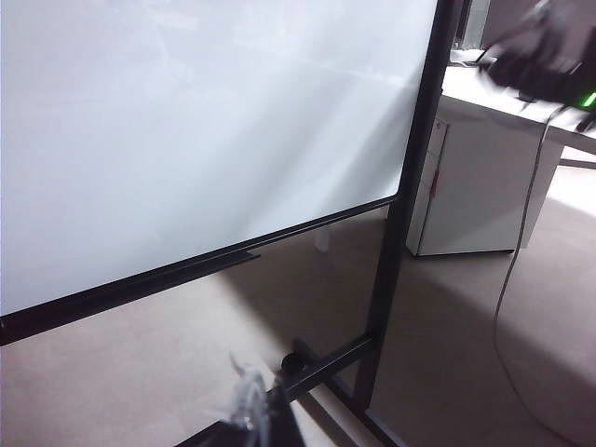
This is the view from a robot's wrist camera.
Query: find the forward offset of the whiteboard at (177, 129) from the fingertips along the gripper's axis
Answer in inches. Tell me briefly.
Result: 14.3 inches.
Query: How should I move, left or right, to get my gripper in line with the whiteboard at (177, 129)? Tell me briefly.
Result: Left, judging by the image.
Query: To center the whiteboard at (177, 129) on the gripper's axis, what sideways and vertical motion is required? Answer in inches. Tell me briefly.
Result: Shift 5.0 inches left and 1.8 inches down.
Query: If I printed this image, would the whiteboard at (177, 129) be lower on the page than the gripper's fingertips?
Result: No.
